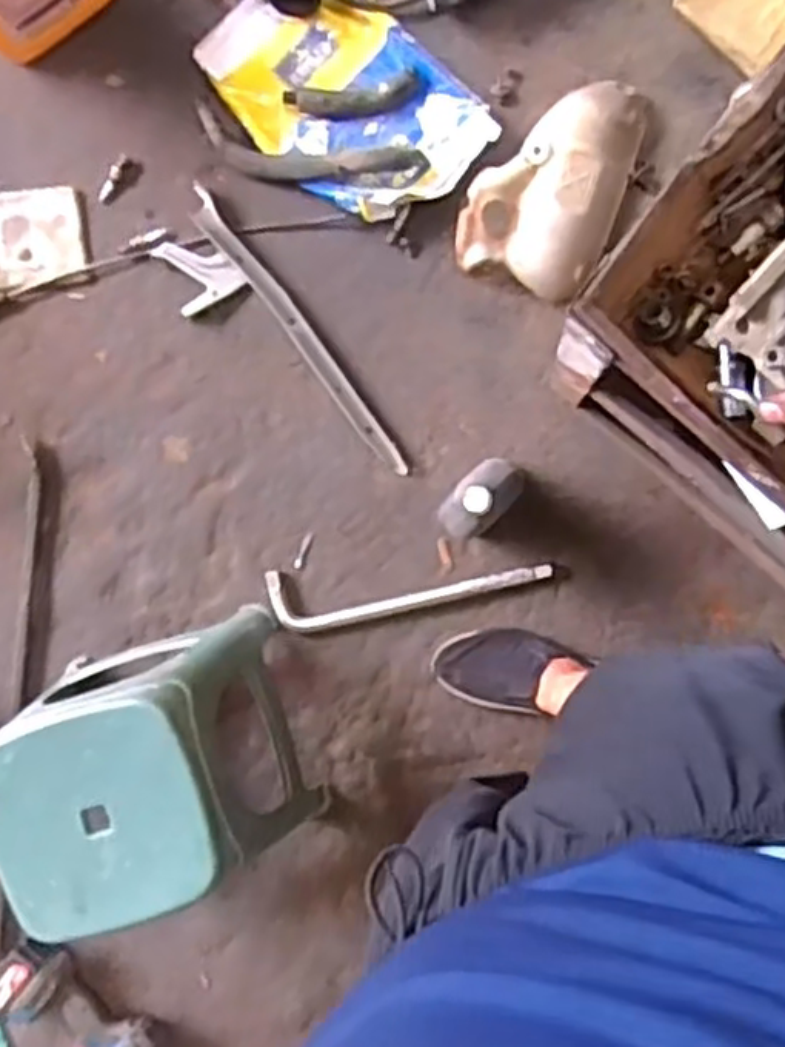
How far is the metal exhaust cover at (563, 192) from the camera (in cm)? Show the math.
Opposite edges: (616, 80), (537, 297)
True size ≈ 30.4 cm
Size in the image = √((616 − 537)² + (297 − 80)²) = 231 px
Focal length ≈ 1010 px
Depth = focal length × true size ÷ size in the image = 1010 × 30.4 ÷ 231 = 132.9 cm
